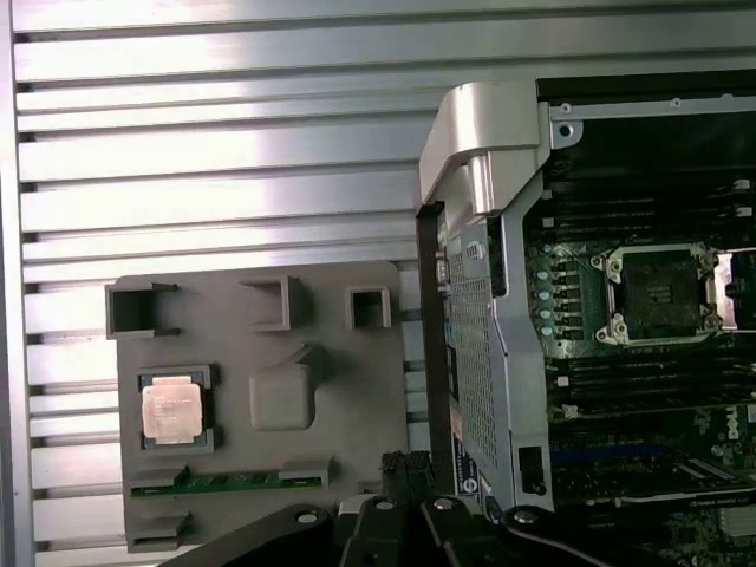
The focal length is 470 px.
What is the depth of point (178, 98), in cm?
37.0
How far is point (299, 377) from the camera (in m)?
0.222
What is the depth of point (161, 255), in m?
0.366
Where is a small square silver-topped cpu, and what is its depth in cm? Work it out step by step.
Location: (171, 401)
Endpoints: (172, 376), (172, 443)
Size in pixels = 443 − 376 = 67 px
Actual size ≈ 5.0 cm
Distance = focal length × actual size / size in pixels = 470 × 5.0 / 67 = 35.1 cm
